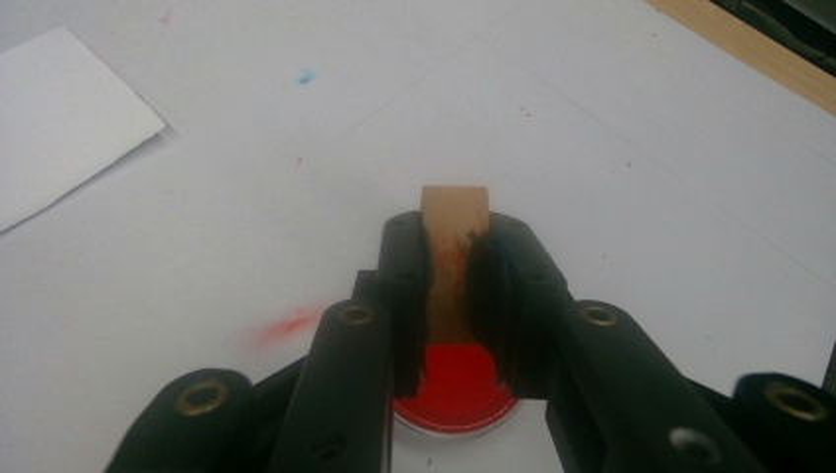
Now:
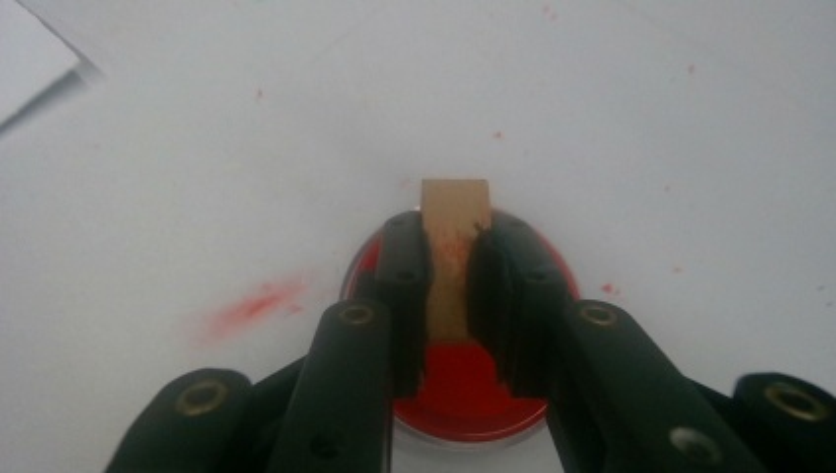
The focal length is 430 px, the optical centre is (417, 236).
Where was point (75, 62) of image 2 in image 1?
[162, 126]
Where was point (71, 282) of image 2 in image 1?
[152, 298]
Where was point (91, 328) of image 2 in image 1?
[166, 334]
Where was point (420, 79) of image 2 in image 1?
[423, 158]
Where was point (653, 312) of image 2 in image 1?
hidden
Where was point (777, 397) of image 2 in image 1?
on the gripper
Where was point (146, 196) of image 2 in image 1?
[210, 235]
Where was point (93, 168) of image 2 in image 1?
[170, 210]
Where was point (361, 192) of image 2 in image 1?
[375, 242]
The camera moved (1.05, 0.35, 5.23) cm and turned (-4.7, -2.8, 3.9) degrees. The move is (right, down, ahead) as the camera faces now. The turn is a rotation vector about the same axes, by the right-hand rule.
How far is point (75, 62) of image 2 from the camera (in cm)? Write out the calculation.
Match in image 1: (162, 126)
Lens distortion: small
Corrected for the turn = (162, 126) rotated by (4.7, 2.8, -3.9) degrees = (176, 108)
Parallax in x = 176 - 75 = 101 px
Pixels from centre = 176 - 417 = -241 px
Depth = (focal length * move right - pixels from centre * move ahead) / parallax = (430 * 1.05 - (-241) * 5.23) / 101 = (451.5 - (-1260.43)) / 101 = 1711.93 / 101 = 16.9 cm
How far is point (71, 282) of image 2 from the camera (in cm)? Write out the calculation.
Match in image 1: (152, 298)
Lens distortion: small
Corrected for the turn = (152, 298) rotated by (4.7, 2.8, -3.9) degrees = (186, 278)
Parallax in x = 186 - 71 = 115 px
Pixels from centre = 186 - 417 = -231 px
Depth = (focal length * move right - pixels from centre * move ahead) / parallax = (430 * 1.05 - (-231) * 5.23) / 115 = (451.5 - (-1208.13)) / 115 = 1659.63 / 115 = 14.4 cm
